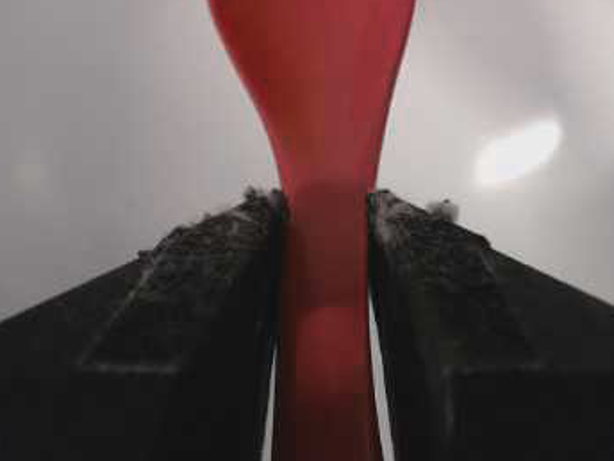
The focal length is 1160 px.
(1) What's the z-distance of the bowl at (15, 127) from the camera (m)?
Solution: About 0.215 m from the camera.
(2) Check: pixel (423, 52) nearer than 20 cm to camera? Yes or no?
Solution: no
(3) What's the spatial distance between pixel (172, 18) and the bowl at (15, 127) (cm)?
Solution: Roughly 3.9 cm.
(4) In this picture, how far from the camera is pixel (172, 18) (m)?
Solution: I'd say 0.231 m.
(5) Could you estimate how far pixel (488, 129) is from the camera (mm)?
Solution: 242 mm, roughly.
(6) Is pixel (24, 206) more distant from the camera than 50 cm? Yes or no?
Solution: no
